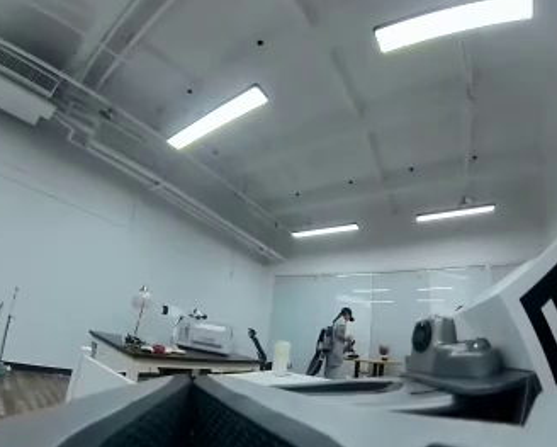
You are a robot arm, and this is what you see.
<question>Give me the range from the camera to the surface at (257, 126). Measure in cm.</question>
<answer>around 383.9 centimetres</answer>
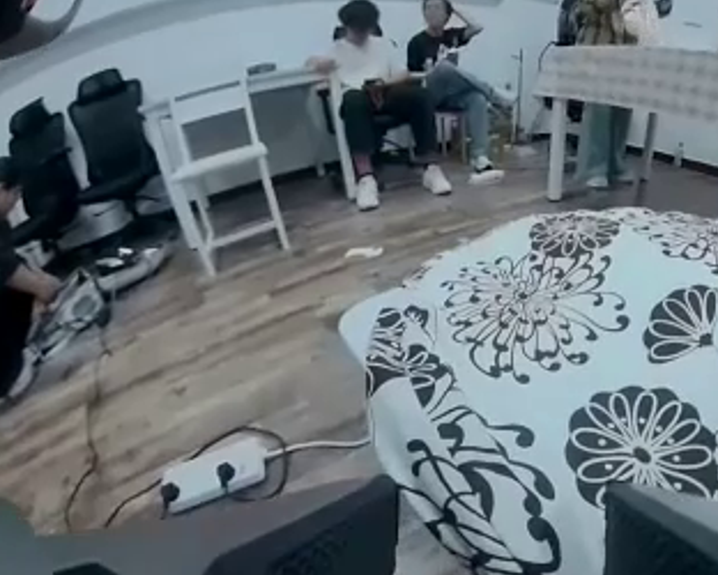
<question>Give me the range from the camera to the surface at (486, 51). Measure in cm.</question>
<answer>around 280.0 centimetres</answer>
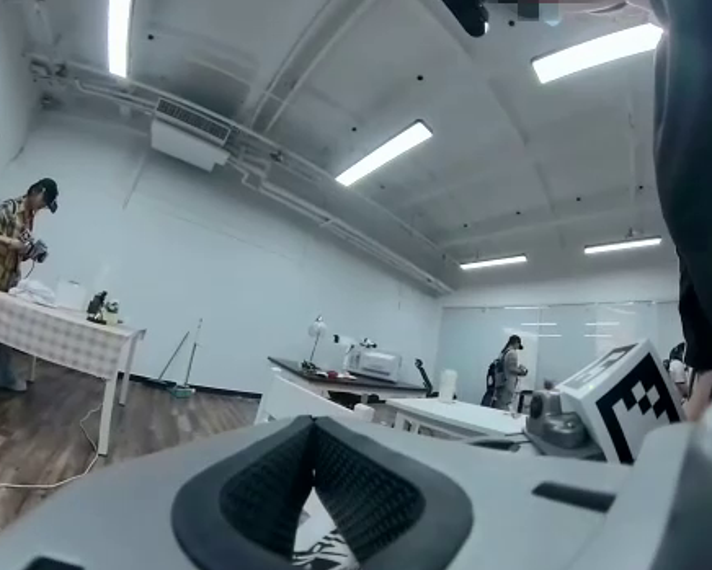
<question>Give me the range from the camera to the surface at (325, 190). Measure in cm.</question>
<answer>around 406.7 centimetres</answer>
